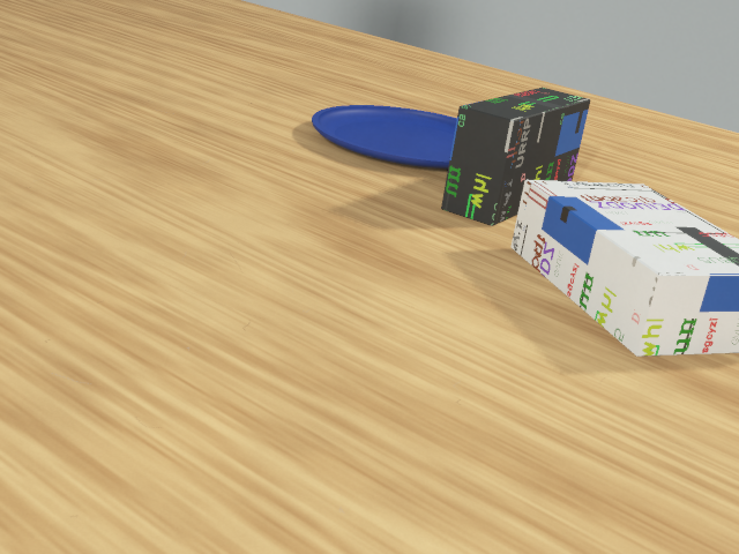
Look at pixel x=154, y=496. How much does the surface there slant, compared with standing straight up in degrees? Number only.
90
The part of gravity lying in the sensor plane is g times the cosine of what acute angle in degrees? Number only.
22
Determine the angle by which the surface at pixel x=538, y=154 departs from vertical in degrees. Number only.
0
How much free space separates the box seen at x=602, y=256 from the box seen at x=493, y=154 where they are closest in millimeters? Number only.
36
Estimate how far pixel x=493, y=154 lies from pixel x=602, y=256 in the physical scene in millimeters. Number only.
137
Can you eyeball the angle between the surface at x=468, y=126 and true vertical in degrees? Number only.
0
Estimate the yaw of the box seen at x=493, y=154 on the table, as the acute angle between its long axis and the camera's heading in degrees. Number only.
30
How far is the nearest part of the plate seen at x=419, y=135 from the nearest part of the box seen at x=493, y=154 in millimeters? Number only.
15
